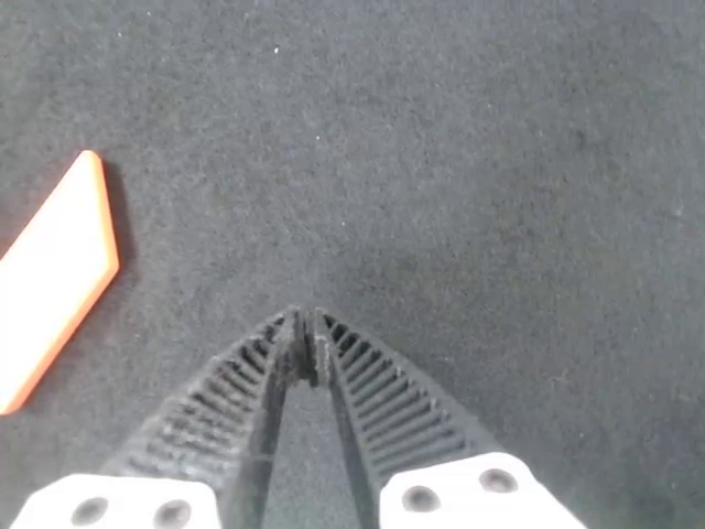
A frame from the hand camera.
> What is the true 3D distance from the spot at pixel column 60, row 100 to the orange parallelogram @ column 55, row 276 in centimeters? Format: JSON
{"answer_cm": 5.3}
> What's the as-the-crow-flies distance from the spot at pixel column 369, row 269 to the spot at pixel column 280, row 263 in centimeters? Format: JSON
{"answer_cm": 2.6}
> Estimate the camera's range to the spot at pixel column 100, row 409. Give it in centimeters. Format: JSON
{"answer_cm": 14.1}
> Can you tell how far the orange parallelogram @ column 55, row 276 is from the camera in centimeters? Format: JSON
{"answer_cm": 13.9}
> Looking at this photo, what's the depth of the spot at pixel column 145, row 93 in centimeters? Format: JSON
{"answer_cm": 15.2}
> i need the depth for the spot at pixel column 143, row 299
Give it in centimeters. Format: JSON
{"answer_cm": 14.5}
